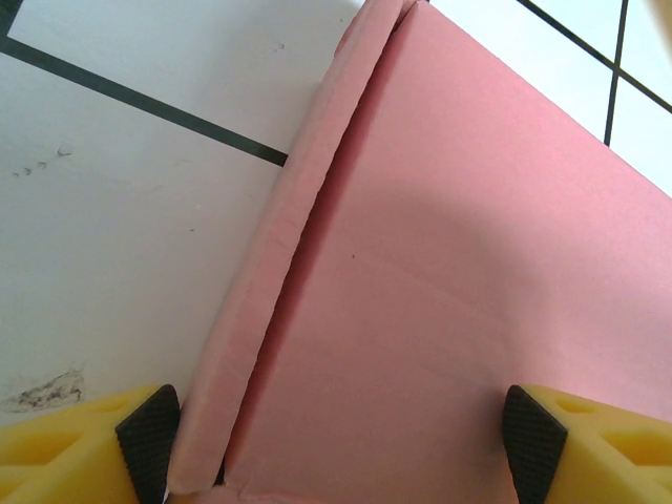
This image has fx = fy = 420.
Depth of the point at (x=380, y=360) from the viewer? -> 0.080 meters
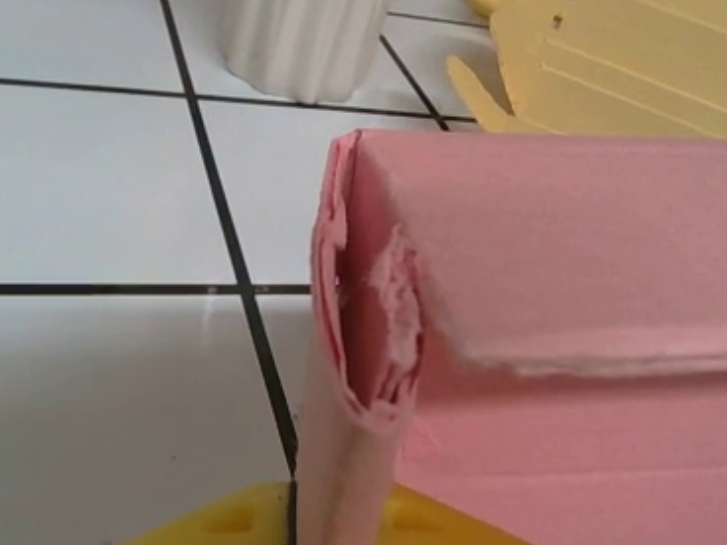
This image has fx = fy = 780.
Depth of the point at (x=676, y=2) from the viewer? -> 0.485 meters
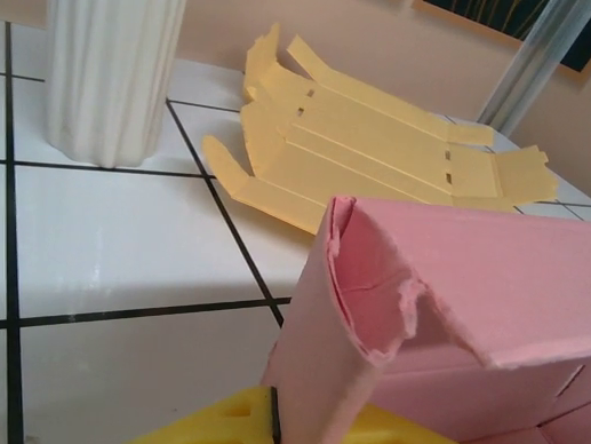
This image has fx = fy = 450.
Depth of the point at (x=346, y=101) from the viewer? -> 0.454 meters
